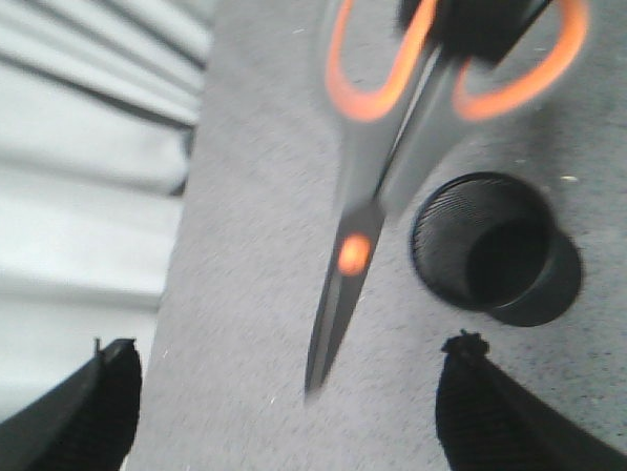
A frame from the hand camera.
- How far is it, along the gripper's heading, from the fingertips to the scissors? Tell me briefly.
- Approx. 7.8 cm.
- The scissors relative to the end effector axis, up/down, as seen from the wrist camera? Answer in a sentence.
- That's 4.3 cm up, gripper frame.
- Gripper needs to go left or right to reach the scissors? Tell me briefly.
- Should be right.
